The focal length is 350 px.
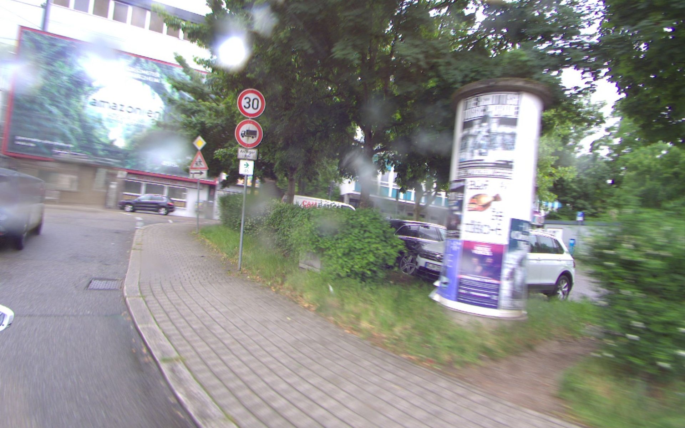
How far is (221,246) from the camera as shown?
10.7 m

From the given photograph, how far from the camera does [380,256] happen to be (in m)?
6.27

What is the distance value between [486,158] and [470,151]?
268 millimetres

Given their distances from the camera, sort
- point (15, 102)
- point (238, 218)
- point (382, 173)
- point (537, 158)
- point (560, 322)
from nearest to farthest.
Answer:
point (537, 158), point (560, 322), point (382, 173), point (238, 218), point (15, 102)

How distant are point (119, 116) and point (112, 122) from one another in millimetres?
788

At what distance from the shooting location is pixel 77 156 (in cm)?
2632

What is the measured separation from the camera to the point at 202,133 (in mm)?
14435

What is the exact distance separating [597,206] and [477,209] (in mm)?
45345

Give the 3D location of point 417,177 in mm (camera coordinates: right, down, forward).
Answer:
(1930, -1170, 9281)

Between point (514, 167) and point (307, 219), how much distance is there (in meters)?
4.06

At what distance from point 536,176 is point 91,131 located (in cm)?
3517

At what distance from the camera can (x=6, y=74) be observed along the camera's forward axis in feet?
113

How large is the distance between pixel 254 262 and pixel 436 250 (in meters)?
4.08

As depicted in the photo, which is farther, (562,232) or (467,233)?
(562,232)

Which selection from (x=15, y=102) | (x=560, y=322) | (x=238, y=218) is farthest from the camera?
(x=15, y=102)

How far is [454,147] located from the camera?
542cm

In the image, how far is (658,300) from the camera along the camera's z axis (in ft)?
10.6

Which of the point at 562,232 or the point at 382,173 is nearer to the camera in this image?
the point at 382,173

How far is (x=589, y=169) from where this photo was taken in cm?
3370

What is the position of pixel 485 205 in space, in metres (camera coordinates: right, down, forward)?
(1.93, -0.23, 4.80)

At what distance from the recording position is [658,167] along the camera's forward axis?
77.0 feet

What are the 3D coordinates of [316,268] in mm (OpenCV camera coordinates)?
(-547, 858, 7021)

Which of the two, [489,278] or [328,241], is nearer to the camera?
[489,278]
